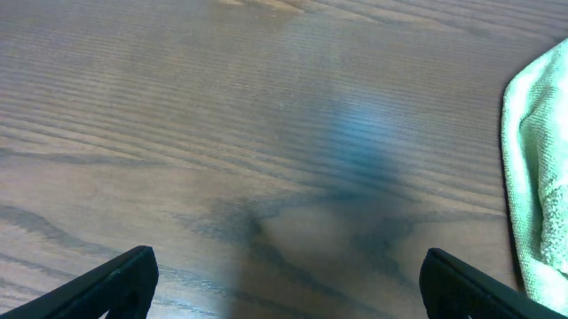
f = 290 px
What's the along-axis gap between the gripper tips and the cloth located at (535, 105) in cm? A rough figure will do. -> Counting only the direction the gripper points, the cloth is ahead of the jaw tips by 15 centimetres.
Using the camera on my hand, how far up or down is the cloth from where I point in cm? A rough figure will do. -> The up/down offset of the cloth from the tool axis, in the tool frame, is 1 centimetre up.
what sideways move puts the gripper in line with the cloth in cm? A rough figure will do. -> The left/right gap between the gripper fingers and the cloth measures 20 centimetres to the right.
